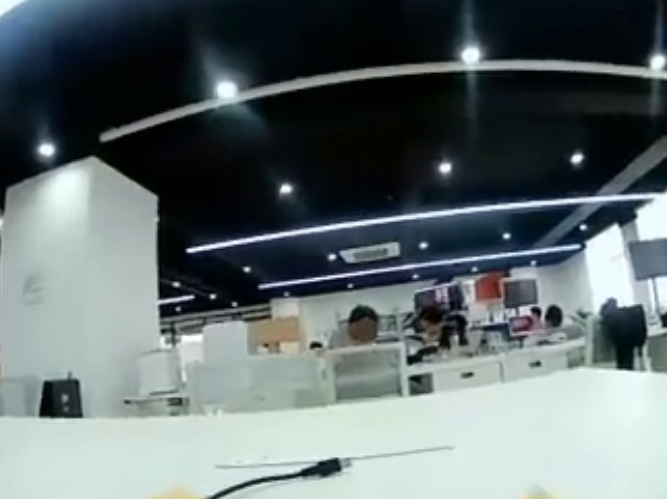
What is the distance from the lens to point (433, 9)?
8.143 feet

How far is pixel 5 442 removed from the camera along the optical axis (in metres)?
0.676

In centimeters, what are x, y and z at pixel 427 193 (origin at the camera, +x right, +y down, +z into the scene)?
(112.5, -68.3, 517.0)

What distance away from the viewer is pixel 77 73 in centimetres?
253.0

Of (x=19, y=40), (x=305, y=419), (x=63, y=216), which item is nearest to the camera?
(x=305, y=419)

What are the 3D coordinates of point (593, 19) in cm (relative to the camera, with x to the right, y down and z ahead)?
(179.1, -169.1, 239.4)

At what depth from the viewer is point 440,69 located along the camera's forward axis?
271.5cm

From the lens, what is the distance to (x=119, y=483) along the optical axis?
0.424 m

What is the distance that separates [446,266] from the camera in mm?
5450

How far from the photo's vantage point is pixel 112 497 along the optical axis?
36.2cm

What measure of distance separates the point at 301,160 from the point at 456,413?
12.422ft

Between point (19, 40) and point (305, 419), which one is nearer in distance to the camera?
point (305, 419)

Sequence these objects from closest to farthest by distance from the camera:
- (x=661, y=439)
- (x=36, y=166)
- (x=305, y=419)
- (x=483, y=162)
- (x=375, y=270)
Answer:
(x=661, y=439)
(x=305, y=419)
(x=36, y=166)
(x=483, y=162)
(x=375, y=270)

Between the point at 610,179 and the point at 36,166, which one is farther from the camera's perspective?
the point at 610,179

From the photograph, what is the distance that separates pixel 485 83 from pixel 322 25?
150.7 centimetres

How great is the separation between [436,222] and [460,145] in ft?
4.148

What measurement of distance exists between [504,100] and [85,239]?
3.519m

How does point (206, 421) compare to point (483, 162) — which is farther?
point (483, 162)

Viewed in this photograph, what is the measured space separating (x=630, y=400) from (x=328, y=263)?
4.937m

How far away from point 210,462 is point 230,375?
793mm

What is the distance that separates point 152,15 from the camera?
2.265 meters

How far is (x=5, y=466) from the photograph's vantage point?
45.9cm

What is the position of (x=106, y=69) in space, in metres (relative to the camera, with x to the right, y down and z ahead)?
(-1.583, -1.291, 2.590)
